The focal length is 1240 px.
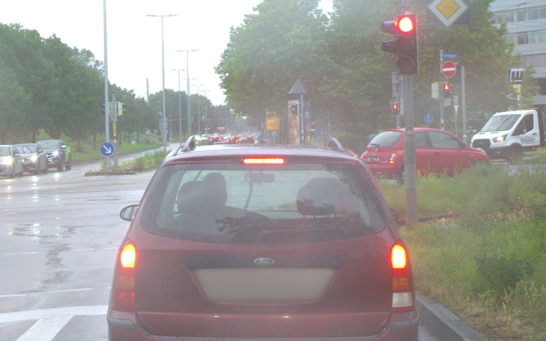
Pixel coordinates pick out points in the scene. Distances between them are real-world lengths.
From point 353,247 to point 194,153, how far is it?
950mm

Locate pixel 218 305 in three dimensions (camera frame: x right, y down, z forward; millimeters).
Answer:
(-268, 662, 6105)

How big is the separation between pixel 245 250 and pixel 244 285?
0.18 m

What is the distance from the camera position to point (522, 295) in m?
9.50

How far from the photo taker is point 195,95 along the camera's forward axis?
20.3ft

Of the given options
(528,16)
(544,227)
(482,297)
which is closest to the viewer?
(528,16)

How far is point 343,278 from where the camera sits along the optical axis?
611 cm

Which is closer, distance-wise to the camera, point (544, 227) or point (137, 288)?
point (137, 288)

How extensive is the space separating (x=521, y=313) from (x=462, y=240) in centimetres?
427

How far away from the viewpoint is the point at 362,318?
6106 millimetres

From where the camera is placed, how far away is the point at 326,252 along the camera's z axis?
6.13 meters

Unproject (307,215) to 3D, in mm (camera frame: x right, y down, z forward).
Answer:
(170, 221, 6112)

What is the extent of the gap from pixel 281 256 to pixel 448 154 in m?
26.6

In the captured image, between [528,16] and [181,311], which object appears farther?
[528,16]

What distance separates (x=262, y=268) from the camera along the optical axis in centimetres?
607

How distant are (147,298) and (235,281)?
0.45m

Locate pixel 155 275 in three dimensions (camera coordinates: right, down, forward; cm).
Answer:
(-58, 52, 614)

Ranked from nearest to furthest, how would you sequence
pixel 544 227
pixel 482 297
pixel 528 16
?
1. pixel 528 16
2. pixel 482 297
3. pixel 544 227

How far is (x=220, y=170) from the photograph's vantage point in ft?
20.5

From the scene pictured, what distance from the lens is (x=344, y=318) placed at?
6108 mm

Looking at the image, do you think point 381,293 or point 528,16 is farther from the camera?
point 528,16

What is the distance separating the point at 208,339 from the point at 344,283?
0.72m

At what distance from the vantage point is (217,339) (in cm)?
608
